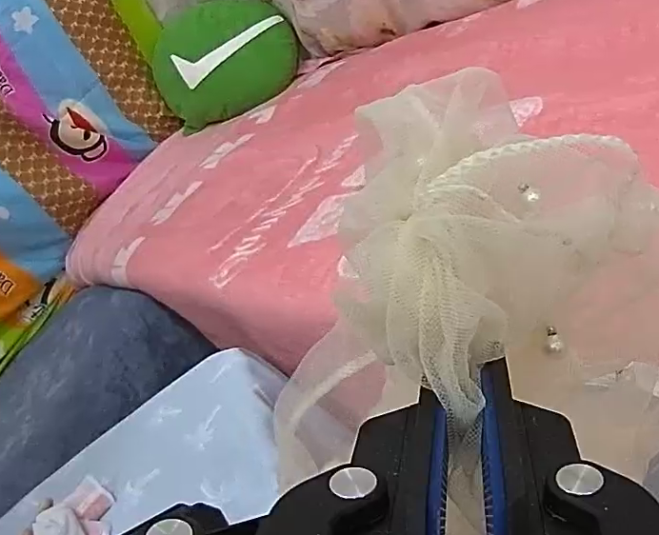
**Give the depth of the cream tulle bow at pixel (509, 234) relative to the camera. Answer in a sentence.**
It's about 114 millimetres away.

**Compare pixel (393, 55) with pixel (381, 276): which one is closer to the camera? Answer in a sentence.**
Pretty sure it's pixel (381, 276).

